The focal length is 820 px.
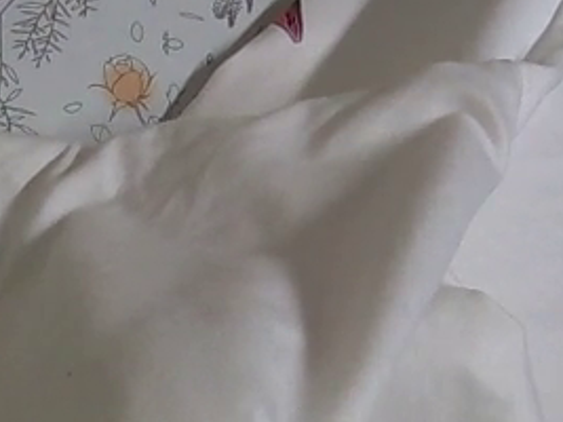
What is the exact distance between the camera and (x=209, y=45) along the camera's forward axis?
11.70 inches

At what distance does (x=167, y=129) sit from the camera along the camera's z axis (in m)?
0.246

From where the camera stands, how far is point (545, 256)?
292 mm

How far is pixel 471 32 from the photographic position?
269mm

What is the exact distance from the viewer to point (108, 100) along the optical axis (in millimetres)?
277

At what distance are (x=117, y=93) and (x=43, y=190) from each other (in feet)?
0.186

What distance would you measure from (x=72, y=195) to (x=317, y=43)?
10.6cm

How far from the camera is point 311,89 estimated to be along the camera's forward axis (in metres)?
0.279

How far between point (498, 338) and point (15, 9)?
193mm

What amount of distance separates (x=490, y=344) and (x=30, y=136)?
0.487 ft

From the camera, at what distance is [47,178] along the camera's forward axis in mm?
238

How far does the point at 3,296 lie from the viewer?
0.688 feet

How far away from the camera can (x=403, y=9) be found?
29.6cm

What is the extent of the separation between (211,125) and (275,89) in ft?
0.139

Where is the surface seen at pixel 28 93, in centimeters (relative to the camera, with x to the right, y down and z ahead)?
(-8.5, -3.9, 27.0)

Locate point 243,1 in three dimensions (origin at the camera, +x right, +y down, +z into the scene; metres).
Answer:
(-0.015, -0.077, 0.310)

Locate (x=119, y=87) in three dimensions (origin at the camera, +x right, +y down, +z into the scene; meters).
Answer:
(-0.056, -0.042, 0.280)
